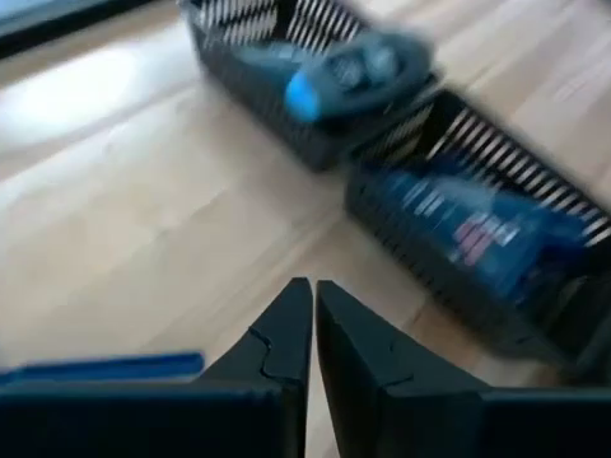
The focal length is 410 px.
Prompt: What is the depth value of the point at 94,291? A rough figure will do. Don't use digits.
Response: Two hundred nineteen millimetres

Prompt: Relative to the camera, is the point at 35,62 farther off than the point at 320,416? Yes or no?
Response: Yes

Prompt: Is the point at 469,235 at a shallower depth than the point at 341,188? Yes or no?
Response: Yes

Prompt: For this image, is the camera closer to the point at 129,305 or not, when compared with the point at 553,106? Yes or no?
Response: Yes

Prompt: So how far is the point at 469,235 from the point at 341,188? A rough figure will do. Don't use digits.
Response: Ninety-three millimetres

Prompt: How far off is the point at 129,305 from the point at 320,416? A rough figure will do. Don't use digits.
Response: One hundred nineteen millimetres

